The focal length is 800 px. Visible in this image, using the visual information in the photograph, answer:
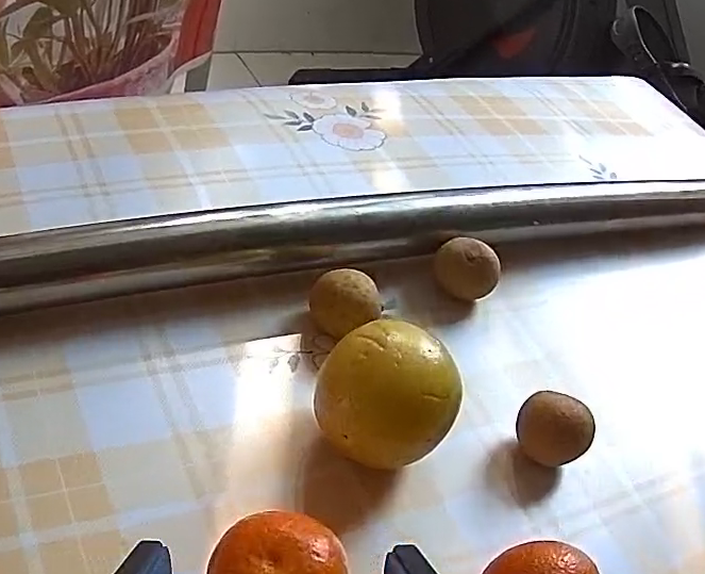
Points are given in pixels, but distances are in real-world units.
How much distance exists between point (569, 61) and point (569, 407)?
97.6 centimetres

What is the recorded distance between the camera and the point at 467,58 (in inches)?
51.63

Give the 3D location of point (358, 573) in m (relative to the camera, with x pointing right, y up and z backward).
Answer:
(0.003, -0.086, -0.229)

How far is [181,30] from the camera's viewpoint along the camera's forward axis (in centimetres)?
94.8

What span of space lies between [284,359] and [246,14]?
4.127 feet

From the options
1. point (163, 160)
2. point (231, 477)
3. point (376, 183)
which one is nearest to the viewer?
point (231, 477)

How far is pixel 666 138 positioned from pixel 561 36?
66.4 cm

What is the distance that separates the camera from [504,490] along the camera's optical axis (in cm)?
26.6

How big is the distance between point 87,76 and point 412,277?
625 millimetres

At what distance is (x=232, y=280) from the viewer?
296mm

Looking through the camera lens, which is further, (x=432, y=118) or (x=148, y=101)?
(x=432, y=118)

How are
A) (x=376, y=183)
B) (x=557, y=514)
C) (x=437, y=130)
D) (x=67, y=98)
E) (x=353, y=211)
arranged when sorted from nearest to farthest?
1. (x=557, y=514)
2. (x=353, y=211)
3. (x=376, y=183)
4. (x=437, y=130)
5. (x=67, y=98)

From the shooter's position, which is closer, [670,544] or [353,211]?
[670,544]

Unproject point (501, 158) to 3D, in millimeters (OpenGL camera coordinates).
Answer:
(84, 73, -437)

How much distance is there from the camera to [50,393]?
244 mm

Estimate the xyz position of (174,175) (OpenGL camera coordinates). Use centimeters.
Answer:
(-7.9, 5.1, -35.1)

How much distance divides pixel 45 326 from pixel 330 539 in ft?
0.43

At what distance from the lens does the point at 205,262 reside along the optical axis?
0.28 metres

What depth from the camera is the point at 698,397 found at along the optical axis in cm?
33.1

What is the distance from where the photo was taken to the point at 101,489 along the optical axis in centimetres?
22.4

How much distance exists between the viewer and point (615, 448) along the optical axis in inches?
11.60

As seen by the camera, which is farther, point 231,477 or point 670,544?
point 670,544

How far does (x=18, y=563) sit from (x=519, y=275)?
247 millimetres
